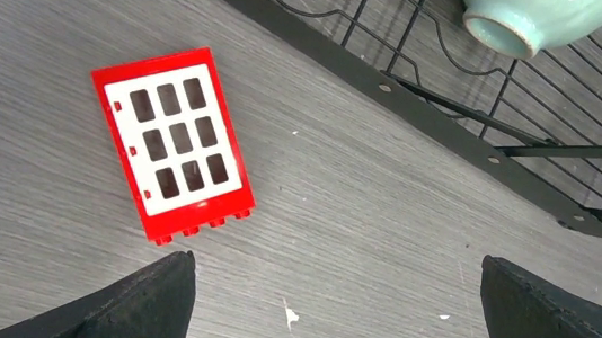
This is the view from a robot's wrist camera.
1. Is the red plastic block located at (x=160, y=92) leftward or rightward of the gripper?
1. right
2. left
2
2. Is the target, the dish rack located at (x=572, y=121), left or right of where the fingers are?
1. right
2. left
1
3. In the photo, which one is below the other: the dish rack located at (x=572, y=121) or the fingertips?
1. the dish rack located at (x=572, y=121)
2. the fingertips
2
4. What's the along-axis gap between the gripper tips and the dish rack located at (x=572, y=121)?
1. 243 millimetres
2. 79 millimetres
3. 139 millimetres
1
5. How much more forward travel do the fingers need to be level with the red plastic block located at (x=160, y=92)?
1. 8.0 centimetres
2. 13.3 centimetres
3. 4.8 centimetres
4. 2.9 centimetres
2
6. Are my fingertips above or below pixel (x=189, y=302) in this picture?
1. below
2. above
2
